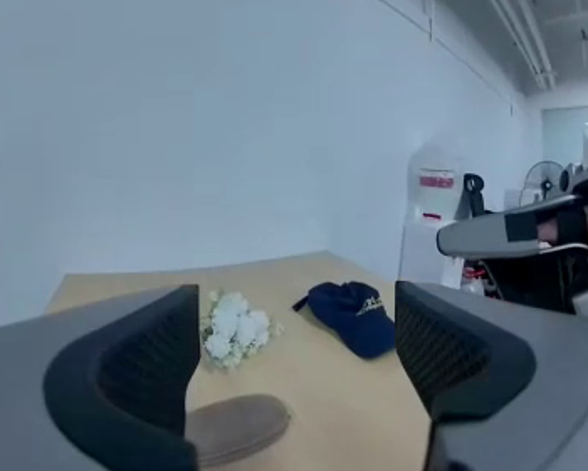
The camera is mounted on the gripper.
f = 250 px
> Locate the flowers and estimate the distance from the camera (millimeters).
<236, 328>, 517 mm
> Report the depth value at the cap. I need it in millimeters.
610 mm
